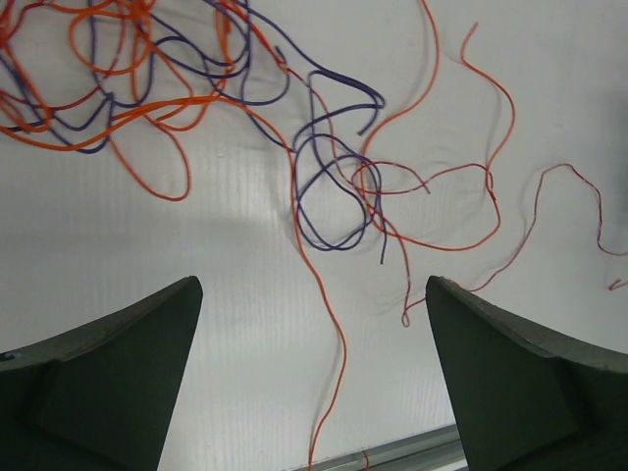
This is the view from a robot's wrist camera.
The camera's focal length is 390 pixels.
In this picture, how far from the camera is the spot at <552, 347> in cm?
About 7.7 cm
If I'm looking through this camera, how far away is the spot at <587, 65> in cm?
About 32.1 cm
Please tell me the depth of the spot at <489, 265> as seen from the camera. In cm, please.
About 32.0 cm
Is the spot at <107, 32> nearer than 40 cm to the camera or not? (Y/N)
Y
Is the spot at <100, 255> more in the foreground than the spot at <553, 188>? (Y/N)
Y
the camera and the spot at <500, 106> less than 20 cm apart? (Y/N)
N
